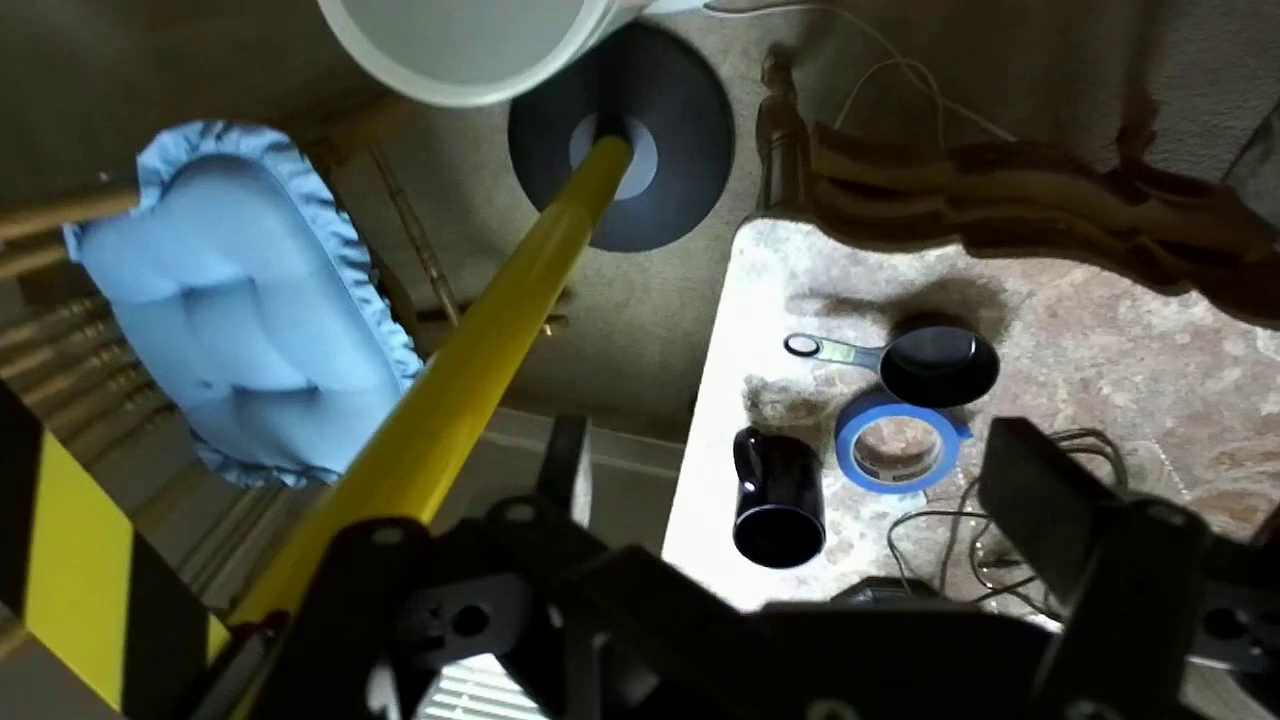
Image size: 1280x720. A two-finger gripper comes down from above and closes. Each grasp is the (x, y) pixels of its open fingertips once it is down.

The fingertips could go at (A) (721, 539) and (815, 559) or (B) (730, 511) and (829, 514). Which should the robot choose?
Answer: B

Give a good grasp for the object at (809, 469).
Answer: [[730, 499], [830, 504]]

